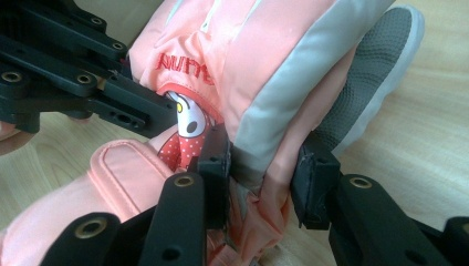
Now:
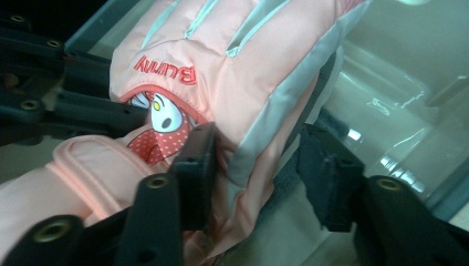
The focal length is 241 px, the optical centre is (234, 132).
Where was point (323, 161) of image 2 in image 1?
on the gripper
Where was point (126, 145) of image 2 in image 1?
moved
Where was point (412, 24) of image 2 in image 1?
out of view
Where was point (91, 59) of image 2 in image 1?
moved
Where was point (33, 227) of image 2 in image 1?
on the gripper
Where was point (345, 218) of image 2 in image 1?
on the gripper
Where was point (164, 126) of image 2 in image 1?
moved
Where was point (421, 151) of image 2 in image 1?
out of view
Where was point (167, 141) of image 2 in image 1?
moved
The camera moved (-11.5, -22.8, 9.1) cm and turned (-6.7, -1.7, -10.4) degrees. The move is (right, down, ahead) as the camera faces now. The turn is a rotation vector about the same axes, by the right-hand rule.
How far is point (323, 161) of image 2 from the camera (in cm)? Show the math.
Match in image 1: it moves with the camera, so can't triangulate
Estimated depth ≈ 7.5 cm
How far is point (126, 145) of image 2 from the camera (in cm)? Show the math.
Match in image 1: it moved, so can't triangulate
Estimated depth ≈ 9.3 cm
